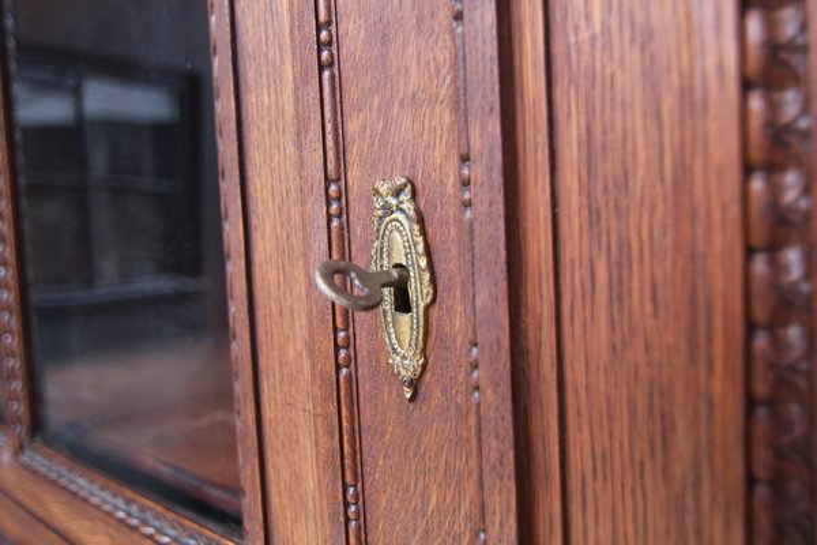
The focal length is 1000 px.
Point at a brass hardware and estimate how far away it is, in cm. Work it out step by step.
Pixel: (391, 279)
Edge pixels: (386, 181), (410, 399)
Size in pixels = sqrt((410 - 386)^2 + (399 - 181)^2) = 219 px
Actual size: about 9.3 cm
Distance = focal length * actual size / size in pixels = 1000 * 9.3 / 219 = 42.5 cm
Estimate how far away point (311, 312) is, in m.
0.471
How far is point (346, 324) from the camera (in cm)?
45.8
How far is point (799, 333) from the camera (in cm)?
32.2
